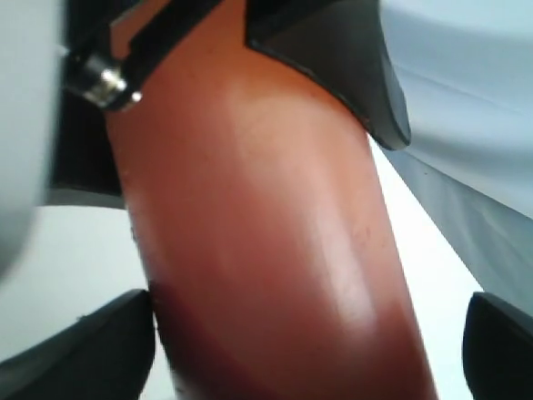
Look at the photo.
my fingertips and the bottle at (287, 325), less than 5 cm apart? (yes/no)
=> yes
